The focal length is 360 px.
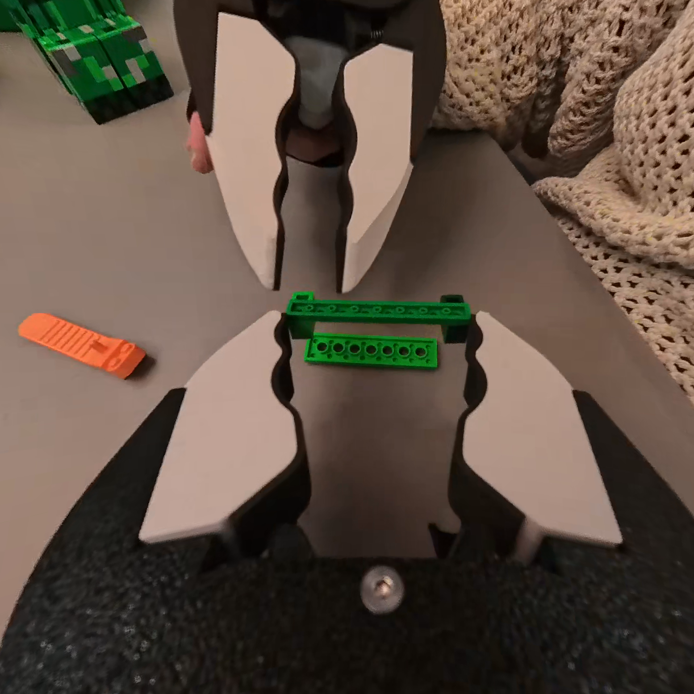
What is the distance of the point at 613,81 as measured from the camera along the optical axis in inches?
8.89

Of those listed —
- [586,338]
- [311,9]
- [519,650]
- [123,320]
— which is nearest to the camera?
[519,650]

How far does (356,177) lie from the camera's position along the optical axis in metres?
0.13

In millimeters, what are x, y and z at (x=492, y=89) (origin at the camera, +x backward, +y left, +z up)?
(-243, -104, 184)

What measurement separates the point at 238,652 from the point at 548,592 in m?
0.04

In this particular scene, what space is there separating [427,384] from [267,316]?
85 millimetres

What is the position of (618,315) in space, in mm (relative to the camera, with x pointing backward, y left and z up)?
(-178, -144, 17)

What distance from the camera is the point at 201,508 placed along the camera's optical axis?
66 millimetres

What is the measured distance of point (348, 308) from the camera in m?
0.13

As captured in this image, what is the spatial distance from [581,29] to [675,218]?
0.17m

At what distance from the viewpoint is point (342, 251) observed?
13.4 cm

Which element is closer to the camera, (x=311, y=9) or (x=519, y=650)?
(x=519, y=650)

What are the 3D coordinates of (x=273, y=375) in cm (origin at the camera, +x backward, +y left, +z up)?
(-9.6, 1.9, -0.7)

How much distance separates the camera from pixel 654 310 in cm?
16.8

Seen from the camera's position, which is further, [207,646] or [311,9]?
[311,9]

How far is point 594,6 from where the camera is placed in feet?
0.71

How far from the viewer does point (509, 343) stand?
0.10m

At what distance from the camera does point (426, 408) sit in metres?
0.16

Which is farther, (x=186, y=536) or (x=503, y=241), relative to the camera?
(x=503, y=241)

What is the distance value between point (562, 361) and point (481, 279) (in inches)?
2.42

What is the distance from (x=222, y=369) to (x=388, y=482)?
0.09 m

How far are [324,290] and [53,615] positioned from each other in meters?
0.17

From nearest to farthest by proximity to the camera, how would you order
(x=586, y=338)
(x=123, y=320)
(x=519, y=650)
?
1. (x=519, y=650)
2. (x=586, y=338)
3. (x=123, y=320)
